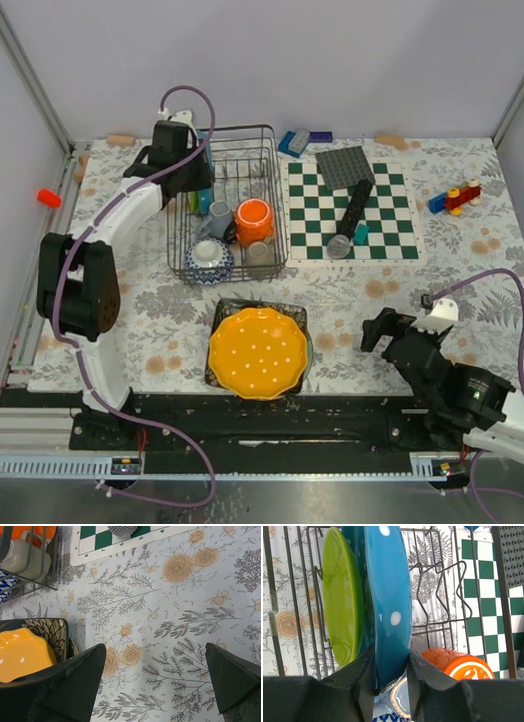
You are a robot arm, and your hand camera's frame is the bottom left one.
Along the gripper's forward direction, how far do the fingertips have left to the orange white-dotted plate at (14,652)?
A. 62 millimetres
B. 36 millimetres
A
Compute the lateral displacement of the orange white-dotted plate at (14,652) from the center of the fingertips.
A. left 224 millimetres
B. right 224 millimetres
A
